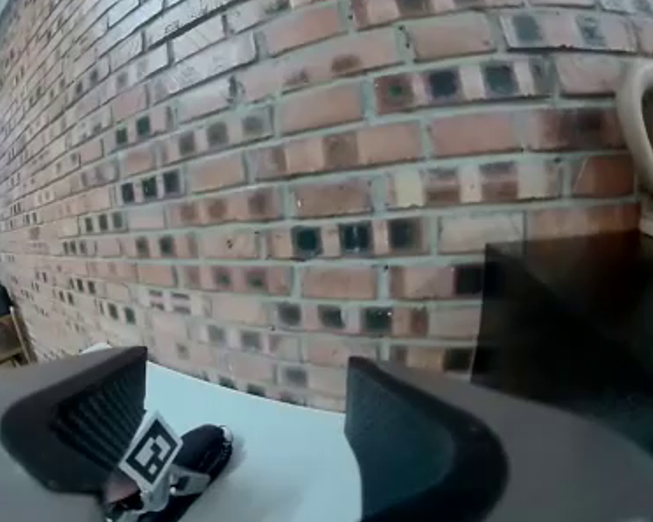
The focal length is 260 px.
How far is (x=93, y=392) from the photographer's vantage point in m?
0.049

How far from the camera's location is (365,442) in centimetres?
8.4

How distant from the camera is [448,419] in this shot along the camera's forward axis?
57mm

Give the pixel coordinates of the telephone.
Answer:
(197,450)

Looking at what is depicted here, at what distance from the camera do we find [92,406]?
0.048 metres

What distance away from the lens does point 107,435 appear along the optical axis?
0.178 ft
